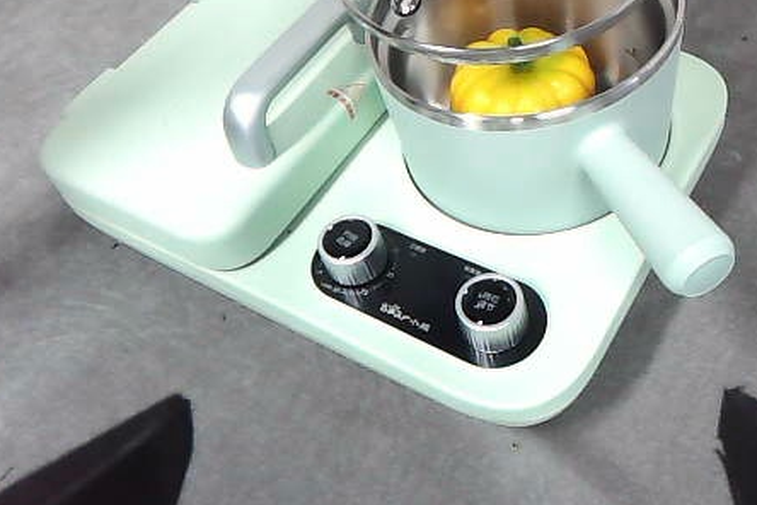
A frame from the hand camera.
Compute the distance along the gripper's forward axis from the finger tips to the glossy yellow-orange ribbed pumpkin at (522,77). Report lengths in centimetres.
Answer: about 29.6 cm
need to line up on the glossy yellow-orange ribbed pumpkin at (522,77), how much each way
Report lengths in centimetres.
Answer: right: 3.5 cm, then up: 0.3 cm
